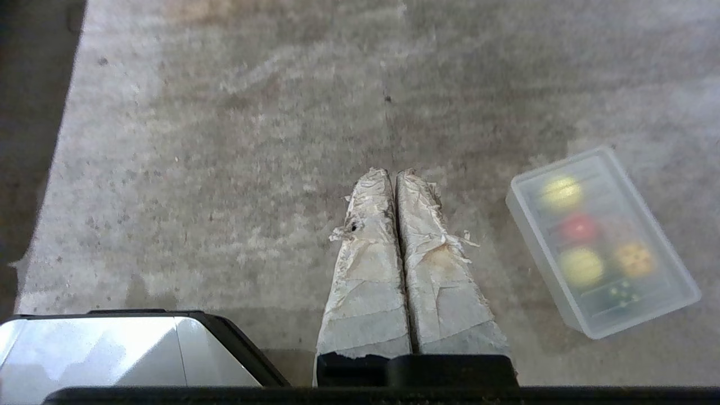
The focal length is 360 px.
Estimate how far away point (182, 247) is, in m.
0.69
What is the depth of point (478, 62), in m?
0.75
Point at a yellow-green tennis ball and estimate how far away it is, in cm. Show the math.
Location: (581, 262)
Edge pixels: (563, 273), (601, 260)
Size in the image = √((601 − 563)² + (273 − 260)²) = 40 px
Physical size ≈ 6.5 cm
Distance from the camera = focal length × physical size ÷ size in the image = 360 × 6.5 ÷ 40 = 58.5 cm
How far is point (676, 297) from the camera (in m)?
0.55
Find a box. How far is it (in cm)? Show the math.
Location: (616, 276)
Edge pixels: (560, 161), (640, 323)
Size in the image = √((640 − 560)² + (323 − 161)²) = 181 px
Physical size ≈ 27.1 cm
Distance from the camera = focal length × physical size ÷ size in the image = 360 × 27.1 ÷ 181 = 53.9 cm
